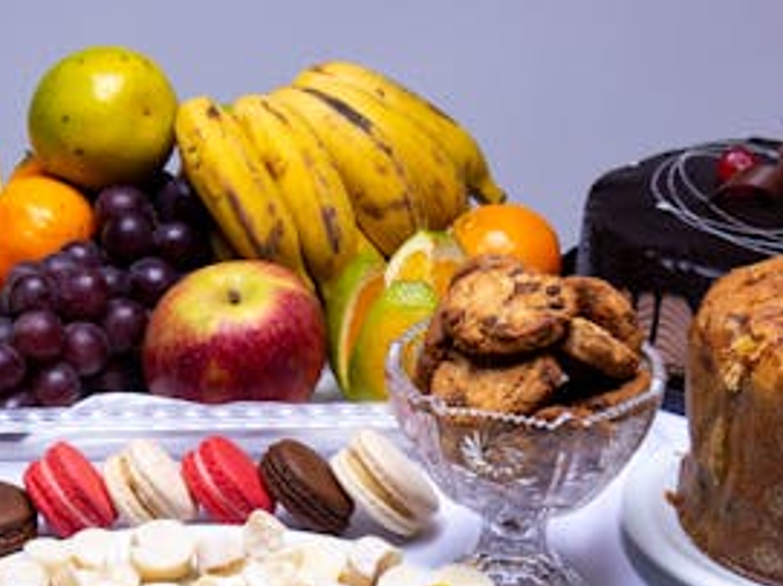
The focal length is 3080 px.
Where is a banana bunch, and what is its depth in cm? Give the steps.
Position in the image: (330, 168)
Edges: (183, 165), (492, 177)
Apparent span = √((492 - 183)² + (177 - 165)²) = 309 px
Real span ≈ 17.0 cm
Distance from the camera = focal length · real span / apparent span = 3080 · 17.0 / 309 = 169.4 cm
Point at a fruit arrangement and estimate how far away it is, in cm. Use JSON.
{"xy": [134, 226], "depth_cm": 162.0}
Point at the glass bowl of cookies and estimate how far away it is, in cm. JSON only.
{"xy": [524, 411], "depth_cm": 132.9}
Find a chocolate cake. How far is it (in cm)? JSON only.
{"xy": [767, 220], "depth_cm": 160.5}
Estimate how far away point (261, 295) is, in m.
1.55
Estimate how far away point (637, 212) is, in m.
1.62
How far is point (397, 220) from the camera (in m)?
1.71
